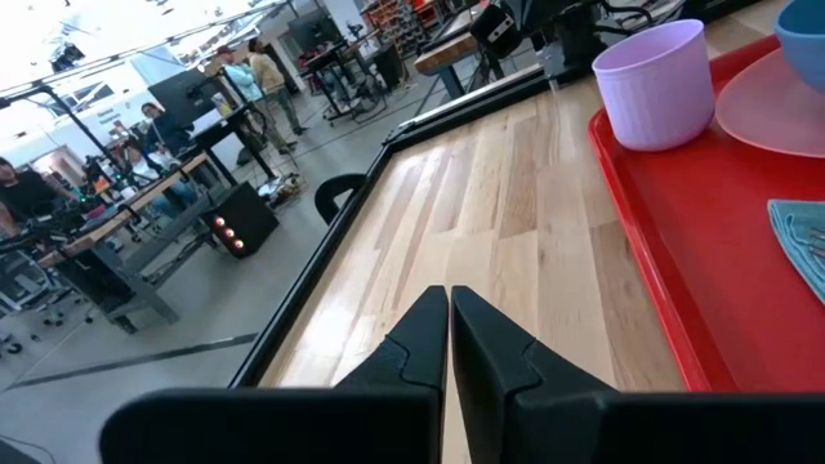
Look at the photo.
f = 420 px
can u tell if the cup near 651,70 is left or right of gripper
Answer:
right
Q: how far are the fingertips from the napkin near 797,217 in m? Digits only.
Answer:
0.263
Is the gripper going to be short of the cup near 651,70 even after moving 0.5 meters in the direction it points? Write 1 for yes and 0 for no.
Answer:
0
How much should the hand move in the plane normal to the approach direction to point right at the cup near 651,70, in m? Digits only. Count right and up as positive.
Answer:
[0.171, 0.067]
